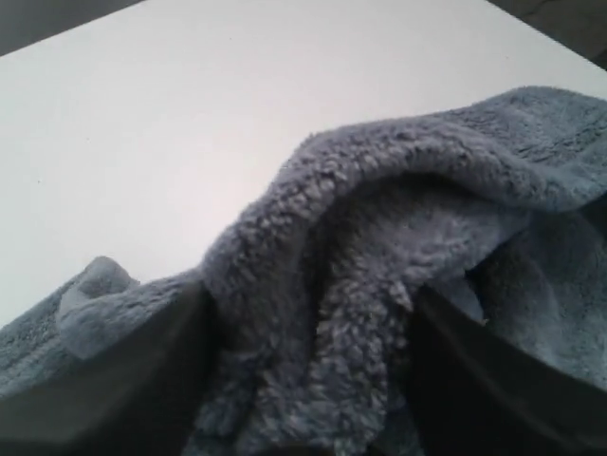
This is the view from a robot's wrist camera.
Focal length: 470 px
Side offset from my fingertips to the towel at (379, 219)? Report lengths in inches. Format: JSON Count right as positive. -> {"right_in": 0.6}
